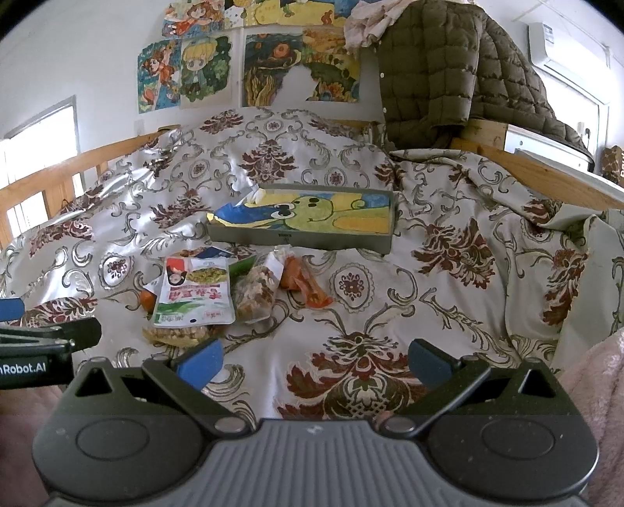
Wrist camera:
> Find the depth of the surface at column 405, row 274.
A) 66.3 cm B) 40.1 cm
B
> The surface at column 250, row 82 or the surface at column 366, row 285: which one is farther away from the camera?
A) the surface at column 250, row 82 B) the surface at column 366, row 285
A
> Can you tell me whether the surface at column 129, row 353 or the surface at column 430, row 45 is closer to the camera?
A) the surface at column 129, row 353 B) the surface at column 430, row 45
A
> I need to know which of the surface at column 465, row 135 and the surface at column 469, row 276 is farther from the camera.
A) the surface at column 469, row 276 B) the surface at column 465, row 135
B
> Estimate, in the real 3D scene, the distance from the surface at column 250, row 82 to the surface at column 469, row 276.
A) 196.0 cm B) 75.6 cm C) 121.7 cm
C
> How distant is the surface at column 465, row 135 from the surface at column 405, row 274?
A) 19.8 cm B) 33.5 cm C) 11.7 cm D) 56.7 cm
D
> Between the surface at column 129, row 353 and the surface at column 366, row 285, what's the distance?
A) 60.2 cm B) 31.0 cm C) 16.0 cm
B
